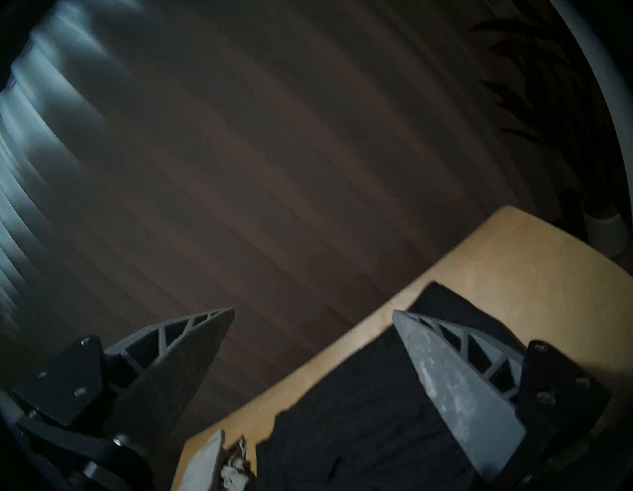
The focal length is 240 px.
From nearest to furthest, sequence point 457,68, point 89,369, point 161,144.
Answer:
point 89,369, point 457,68, point 161,144

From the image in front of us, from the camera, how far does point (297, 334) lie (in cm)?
117.1

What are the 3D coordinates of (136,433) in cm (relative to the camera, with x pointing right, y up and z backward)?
(-4.9, -5.3, -5.3)

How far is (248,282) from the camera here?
1053 millimetres

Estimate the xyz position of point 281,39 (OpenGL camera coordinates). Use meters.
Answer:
(-0.103, 0.662, -0.694)

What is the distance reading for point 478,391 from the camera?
54 mm

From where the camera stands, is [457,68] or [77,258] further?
[77,258]

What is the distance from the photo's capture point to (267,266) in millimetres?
1022

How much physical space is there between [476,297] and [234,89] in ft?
2.93

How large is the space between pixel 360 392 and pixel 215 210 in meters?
0.81

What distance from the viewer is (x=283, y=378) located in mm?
1288

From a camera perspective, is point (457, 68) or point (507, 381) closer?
point (507, 381)

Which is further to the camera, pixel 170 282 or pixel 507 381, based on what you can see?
pixel 170 282

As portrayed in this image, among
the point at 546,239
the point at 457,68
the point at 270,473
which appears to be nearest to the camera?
the point at 546,239

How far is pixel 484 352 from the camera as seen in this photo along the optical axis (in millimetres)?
65

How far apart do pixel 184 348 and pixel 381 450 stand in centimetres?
32.3

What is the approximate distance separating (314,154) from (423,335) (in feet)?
2.74

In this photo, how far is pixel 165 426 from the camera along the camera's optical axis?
0.07m

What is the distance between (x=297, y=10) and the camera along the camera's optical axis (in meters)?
0.65

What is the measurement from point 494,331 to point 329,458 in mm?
293

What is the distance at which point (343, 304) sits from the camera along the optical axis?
110.3cm

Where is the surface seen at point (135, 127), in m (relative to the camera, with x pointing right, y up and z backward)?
(-0.670, 0.441, -0.801)

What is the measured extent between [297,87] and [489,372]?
0.90m
